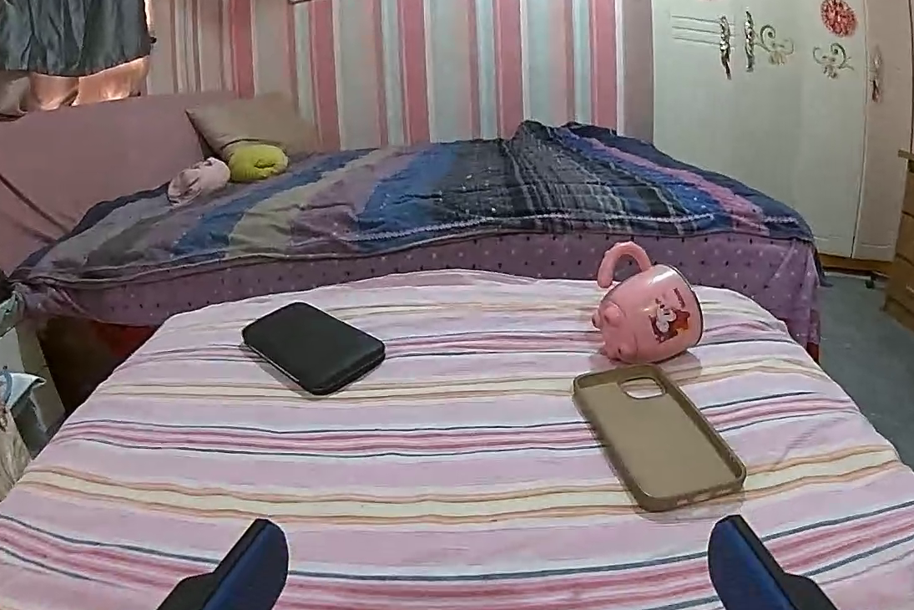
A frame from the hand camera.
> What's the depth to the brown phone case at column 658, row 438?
That's 33.9 cm.
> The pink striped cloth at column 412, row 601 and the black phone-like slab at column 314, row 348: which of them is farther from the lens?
It would be the black phone-like slab.
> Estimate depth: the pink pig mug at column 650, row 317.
It's roughly 40.0 cm from the lens.
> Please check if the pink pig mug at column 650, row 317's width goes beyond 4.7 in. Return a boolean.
False
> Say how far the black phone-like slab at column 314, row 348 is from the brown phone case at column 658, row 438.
Straight line: 30.6 cm.
